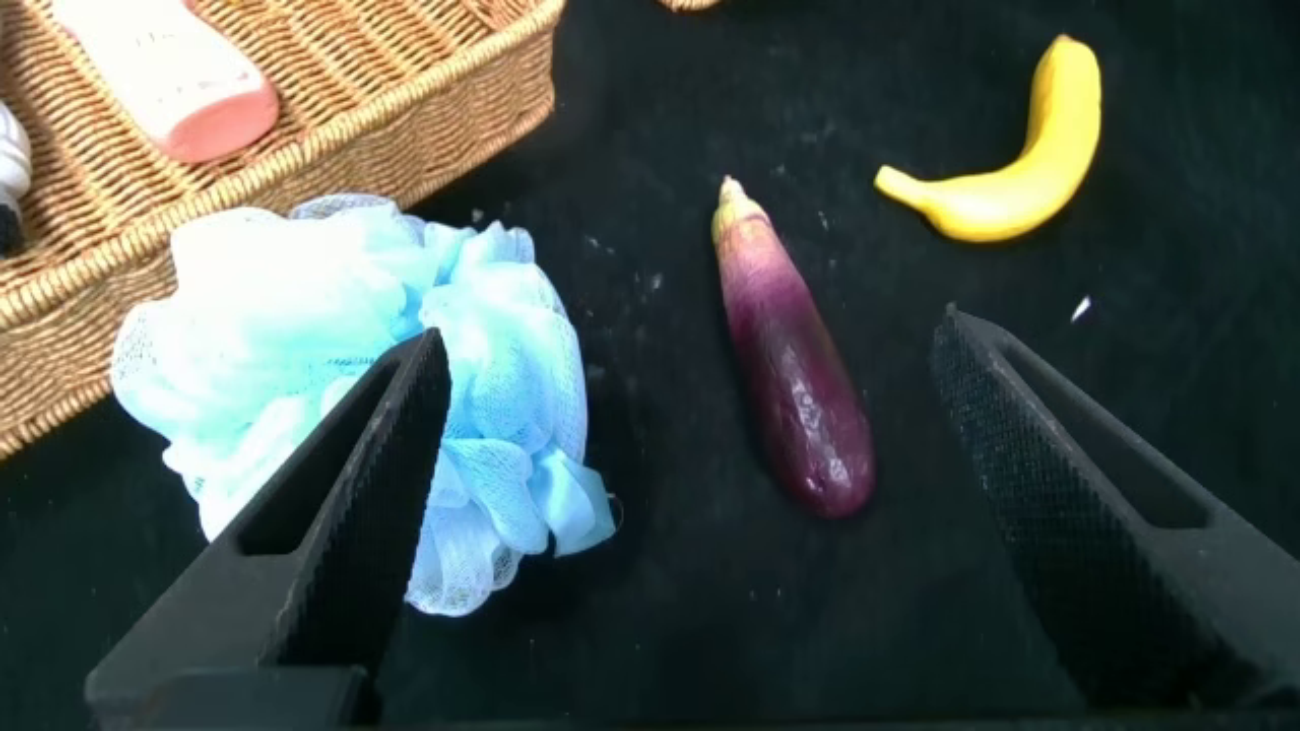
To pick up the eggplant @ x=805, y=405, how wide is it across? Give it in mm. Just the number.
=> 39
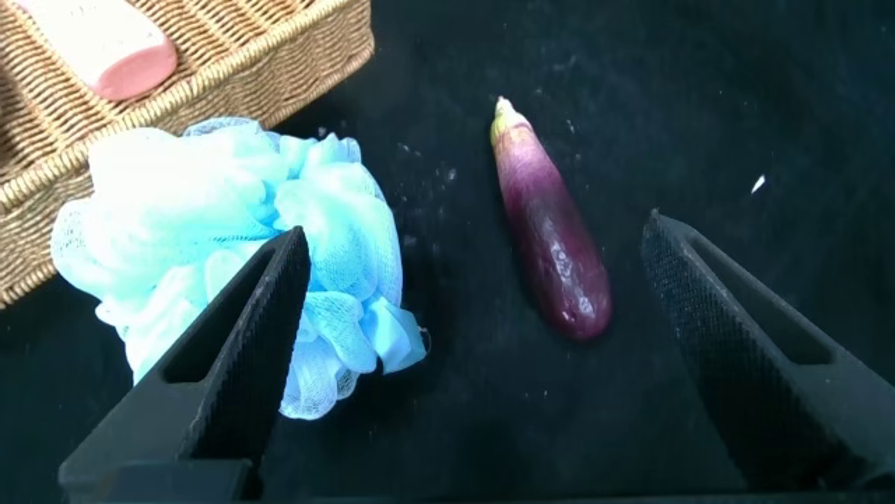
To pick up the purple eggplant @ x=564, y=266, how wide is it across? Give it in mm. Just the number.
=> 39
